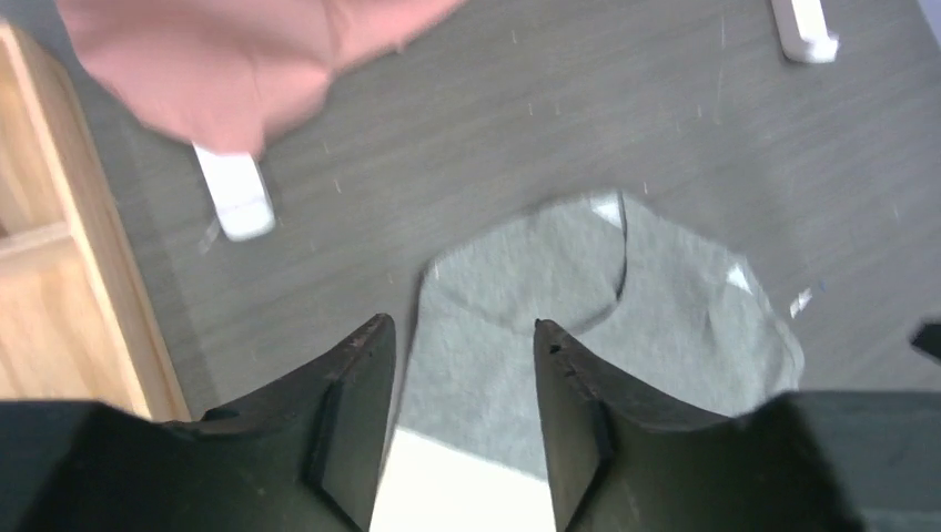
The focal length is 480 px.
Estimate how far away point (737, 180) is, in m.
0.392
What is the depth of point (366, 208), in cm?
31.9
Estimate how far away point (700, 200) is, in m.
0.381
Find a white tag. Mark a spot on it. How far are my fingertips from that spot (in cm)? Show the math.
Where the fingertips would meet: at (462, 326), depth ≈ 14.9 cm
White tag: at (230, 171), depth ≈ 28.2 cm
Ahead = object depth - fingertip depth = 28.2 - 14.9 = 13.3 cm
Right of the fingertips ≈ -13.9 cm
Down from the fingertips ≈ -7.6 cm
Distance = √(ahead² + right² + down²) = √(13.3² + (-13.9)² + (-7.6)²) = 20.7 cm
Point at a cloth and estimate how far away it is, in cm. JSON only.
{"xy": [648, 290], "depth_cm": 36.1}
